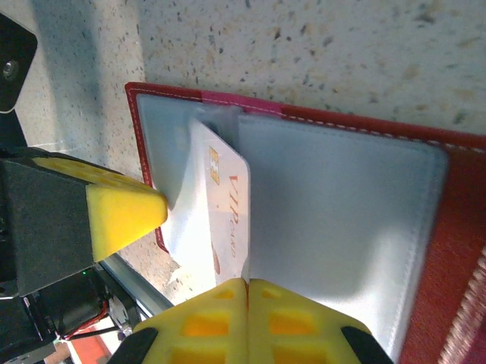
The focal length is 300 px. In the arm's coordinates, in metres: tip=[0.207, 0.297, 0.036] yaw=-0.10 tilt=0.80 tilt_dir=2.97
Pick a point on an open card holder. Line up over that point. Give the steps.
Open card holder: pixel (456, 250)
Going straight down, the gripper lands at: (293, 262)
Offset right in the picture ≈ 0.045 m
Offset up in the picture ≈ 0.027 m
Picture right, in the arm's axes = (cos(yaw), sin(yaw)) = (cos(-0.10), sin(-0.10)) = (0.995, -0.100)
Picture up, in the arm's axes = (-sin(yaw), cos(yaw)) = (0.100, 0.995)
Move = offset right × picture right + offset up × picture up = 0.045 × (0.995, -0.100) + 0.027 × (0.100, 0.995) = (0.047, 0.022) m
Target = tip + move = (0.207, 0.297) + (0.047, 0.022) = (0.254, 0.319) m
Length of the move = √(0.047² + 0.022²) = 0.052 m
Lined up already (within 0.02 m)? 0.052 ≥ 0.02, so no
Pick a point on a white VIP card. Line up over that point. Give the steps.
White VIP card: pixel (226, 205)
Going straight down, the gripper lands at: (293, 262)
Offset right in the picture ≈ -0.025 m
Offset up in the picture ≈ 0.018 m
Picture right, in the arm's axes = (cos(yaw), sin(yaw)) = (cos(-0.10), sin(-0.10)) = (0.995, -0.100)
Picture up, in the arm's axes = (-sin(yaw), cos(yaw)) = (0.100, 0.995)
Move = offset right × picture right + offset up × picture up = -0.025 × (0.995, -0.100) + 0.018 × (0.100, 0.995) = (-0.023, 0.020) m
Target = tip + move = (0.207, 0.297) + (-0.023, 0.020) = (0.184, 0.317) m
Length of the move = √((-0.023)² + 0.020²) = 0.030 m
Lined up already (within 0.02 m)? 0.030 ≥ 0.02, so no
